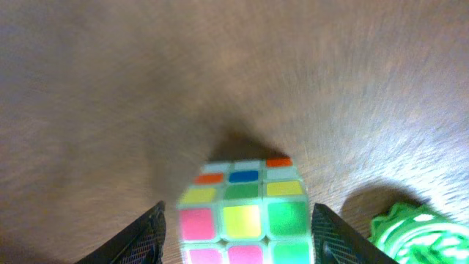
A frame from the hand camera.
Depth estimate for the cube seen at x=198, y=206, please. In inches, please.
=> It's about 3.9 in away.
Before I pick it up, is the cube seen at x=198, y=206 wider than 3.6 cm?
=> No.
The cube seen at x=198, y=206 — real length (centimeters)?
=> Around 2.4 cm, longest side.
